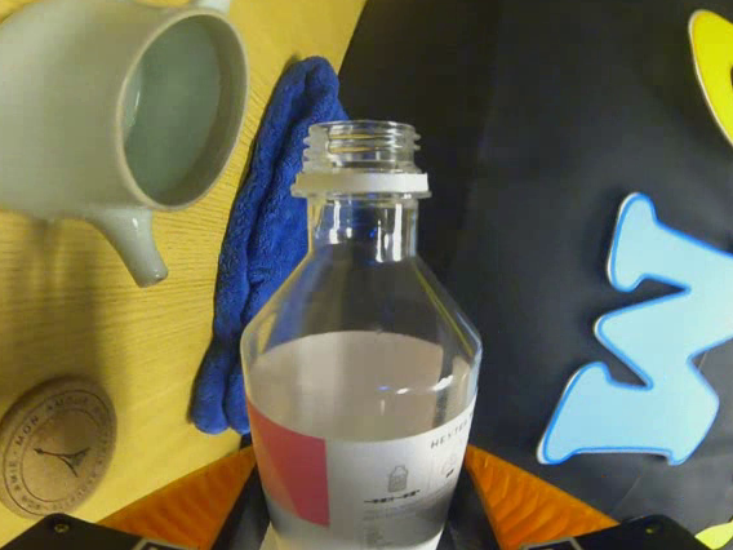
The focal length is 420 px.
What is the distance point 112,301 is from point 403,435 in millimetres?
200

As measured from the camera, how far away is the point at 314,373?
7.9 centimetres

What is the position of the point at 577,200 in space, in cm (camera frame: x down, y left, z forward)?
(-8.5, -21.6, 37.5)

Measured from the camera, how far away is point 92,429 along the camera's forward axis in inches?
6.92

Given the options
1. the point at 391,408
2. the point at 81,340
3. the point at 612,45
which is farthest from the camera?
the point at 612,45

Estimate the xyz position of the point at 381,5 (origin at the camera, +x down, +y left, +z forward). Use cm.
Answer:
(-37.0, -2.0, 39.7)

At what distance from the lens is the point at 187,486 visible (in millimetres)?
98

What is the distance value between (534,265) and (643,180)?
17.2 cm

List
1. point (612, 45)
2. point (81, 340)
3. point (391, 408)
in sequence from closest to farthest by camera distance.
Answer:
point (391, 408) → point (81, 340) → point (612, 45)

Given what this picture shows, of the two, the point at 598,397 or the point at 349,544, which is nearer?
the point at 349,544

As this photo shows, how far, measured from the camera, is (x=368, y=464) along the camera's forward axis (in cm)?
7.8

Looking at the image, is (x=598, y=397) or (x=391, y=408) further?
(x=598, y=397)

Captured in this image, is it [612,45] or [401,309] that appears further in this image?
[612,45]

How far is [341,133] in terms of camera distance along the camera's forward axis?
0.273 ft

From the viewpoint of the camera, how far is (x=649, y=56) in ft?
1.124

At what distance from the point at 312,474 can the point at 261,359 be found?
0.104ft

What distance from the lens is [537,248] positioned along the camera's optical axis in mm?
385

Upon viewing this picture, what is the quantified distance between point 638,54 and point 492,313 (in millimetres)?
406

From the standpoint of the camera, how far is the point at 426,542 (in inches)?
3.79

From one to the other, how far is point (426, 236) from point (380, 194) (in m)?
0.323

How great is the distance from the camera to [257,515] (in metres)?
0.099

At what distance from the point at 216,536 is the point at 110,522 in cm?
2.9

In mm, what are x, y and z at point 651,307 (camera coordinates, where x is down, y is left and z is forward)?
(42, -315, 373)
